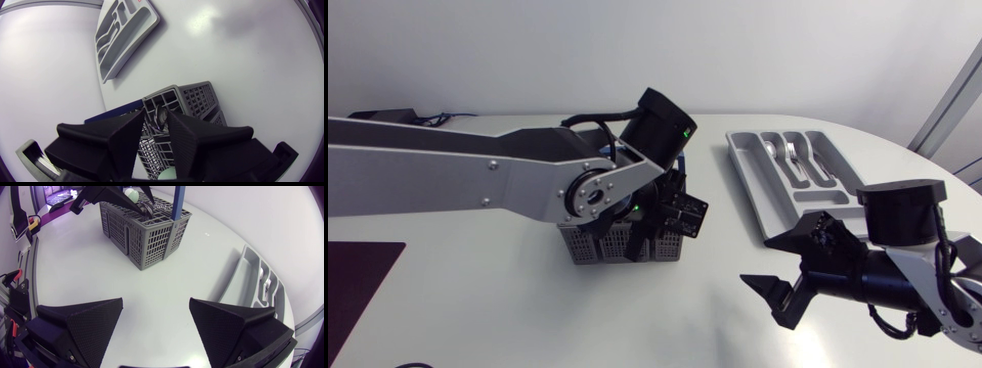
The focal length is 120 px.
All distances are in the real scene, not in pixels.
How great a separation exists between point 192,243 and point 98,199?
0.323 metres

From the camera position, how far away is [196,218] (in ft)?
1.700

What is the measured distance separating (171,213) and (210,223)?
423mm

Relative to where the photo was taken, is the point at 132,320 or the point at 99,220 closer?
the point at 132,320

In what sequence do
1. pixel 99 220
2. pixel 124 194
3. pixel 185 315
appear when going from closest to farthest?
pixel 124 194 → pixel 185 315 → pixel 99 220

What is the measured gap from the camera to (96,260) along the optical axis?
0.873 feet

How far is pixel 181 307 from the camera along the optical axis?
8.90 inches

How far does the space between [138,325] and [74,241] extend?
0.325 metres

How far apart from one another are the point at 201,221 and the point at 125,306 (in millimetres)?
524

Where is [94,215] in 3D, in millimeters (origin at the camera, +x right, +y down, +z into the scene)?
(-281, -247, 410)

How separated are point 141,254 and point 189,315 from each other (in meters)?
0.157

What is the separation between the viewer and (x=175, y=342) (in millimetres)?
180

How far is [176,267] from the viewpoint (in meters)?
0.291

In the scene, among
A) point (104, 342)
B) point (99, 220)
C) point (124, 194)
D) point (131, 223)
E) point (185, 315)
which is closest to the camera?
point (104, 342)

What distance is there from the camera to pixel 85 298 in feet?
0.665

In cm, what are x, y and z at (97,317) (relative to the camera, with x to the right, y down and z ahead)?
(-3.8, 2.9, 6.1)

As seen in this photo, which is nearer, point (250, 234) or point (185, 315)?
point (185, 315)

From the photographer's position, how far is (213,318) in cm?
6.5

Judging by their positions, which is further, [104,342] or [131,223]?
[131,223]

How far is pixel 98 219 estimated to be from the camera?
1.289 feet

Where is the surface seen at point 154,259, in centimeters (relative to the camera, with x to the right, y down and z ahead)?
(-0.6, -2.8, 25.9)

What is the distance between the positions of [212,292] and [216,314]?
0.222m

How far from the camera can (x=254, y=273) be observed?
29.1cm
